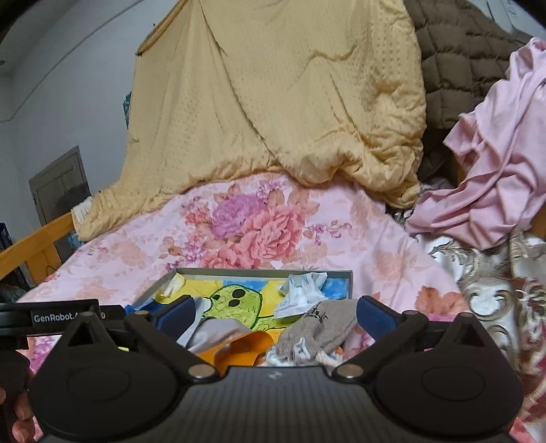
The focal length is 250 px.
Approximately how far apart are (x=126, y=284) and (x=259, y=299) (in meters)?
0.29

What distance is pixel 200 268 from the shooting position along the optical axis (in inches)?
18.74

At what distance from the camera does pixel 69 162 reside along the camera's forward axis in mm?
1239

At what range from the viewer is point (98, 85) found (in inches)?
39.69

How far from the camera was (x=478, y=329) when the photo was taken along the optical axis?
6.4cm

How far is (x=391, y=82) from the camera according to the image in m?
0.47

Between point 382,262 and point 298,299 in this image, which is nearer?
point 298,299

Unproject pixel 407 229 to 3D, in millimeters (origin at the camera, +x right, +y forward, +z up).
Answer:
(230, 405, 12)

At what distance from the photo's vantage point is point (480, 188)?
0.29 meters

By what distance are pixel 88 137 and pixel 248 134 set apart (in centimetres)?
119.9

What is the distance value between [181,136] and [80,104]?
1103 mm

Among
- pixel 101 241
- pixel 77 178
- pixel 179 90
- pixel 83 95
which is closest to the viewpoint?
pixel 101 241

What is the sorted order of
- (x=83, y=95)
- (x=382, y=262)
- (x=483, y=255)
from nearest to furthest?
(x=483, y=255) → (x=382, y=262) → (x=83, y=95)

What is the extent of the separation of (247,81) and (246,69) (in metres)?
0.06

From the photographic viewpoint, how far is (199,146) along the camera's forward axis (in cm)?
72.2

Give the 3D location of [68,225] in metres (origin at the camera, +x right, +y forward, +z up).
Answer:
(-0.653, 0.594, 0.035)

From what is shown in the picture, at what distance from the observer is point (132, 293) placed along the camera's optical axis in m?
0.44

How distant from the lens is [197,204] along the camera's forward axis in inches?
24.68

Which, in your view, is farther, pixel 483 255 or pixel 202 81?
pixel 202 81

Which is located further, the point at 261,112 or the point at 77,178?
the point at 77,178

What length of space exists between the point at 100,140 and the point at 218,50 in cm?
91.0

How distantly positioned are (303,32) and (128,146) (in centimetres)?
87.5

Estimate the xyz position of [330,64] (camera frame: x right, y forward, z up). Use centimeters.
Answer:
(18.0, 69.6, 57.9)
